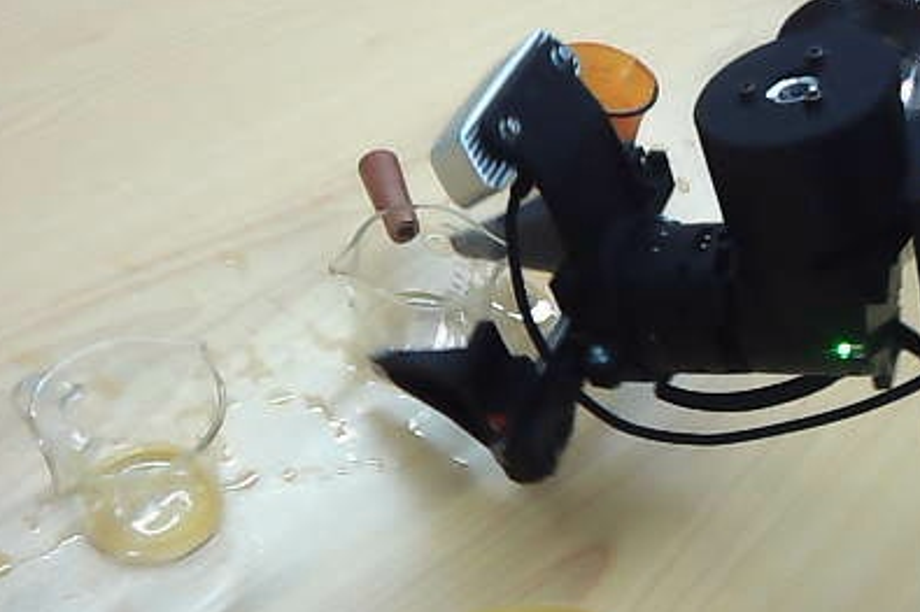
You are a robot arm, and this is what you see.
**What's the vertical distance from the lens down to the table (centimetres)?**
36.5

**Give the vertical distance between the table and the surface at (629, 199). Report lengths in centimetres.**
12.0

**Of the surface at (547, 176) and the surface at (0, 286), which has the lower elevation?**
surface at (0, 286)

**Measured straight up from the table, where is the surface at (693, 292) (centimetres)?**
11.7

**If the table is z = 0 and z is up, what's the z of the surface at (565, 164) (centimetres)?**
13.5

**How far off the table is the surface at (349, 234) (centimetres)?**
0.0

